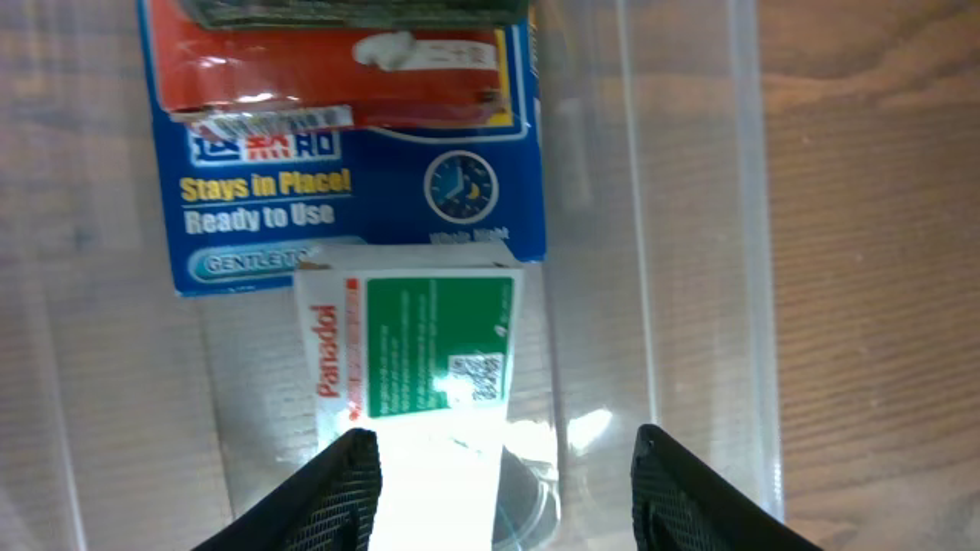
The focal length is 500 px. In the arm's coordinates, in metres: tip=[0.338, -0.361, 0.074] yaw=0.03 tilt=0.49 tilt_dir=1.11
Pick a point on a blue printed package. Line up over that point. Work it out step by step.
Blue printed package: pixel (270, 196)
Where the gripper would land: (459, 410)
Offset right in the image ~ -0.046 m
Offset up in the image ~ 0.052 m
Image right, in the arm's axes = (cos(yaw), sin(yaw)) = (cos(0.03), sin(0.03)) = (1.000, 0.030)
Image up, in the arm's axes = (-sin(yaw), cos(yaw)) = (-0.030, 1.000)
Move = offset right * image right + offset up * image up = -0.046 * (1.000, 0.030) + 0.052 * (-0.030, 1.000) = (-0.048, 0.051) m
Target = tip + move = (0.338, -0.361) + (-0.048, 0.051) = (0.290, -0.310) m
Length of the move = sqrt((-0.048)**2 + 0.051**2) = 0.070 m
Already lined up (within 0.02 m)? 0.070 >= 0.02, so no
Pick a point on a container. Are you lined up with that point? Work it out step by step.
Container: pixel (158, 410)
Where the gripper would land: (459, 410)
Offset right in the image ~ -0.086 m
Offset up in the image ~ -0.012 m
Image right, in the arm's axes = (cos(yaw), sin(yaw)) = (cos(0.03), sin(0.03)) = (1.000, 0.030)
Image up, in the arm's axes = (-sin(yaw), cos(yaw)) = (-0.030, 1.000)
Move = offset right * image right + offset up * image up = -0.086 * (1.000, 0.030) + (-0.012) * (-0.030, 1.000) = (-0.086, -0.015) m
Target = tip + move = (0.338, -0.361) + (-0.086, -0.015) = (0.252, -0.376) m
Length of the move = sqrt((-0.086)**2 + (-0.015)**2) = 0.087 m
Lined up (within 0.02 m)? 0.087 >= 0.02, so no
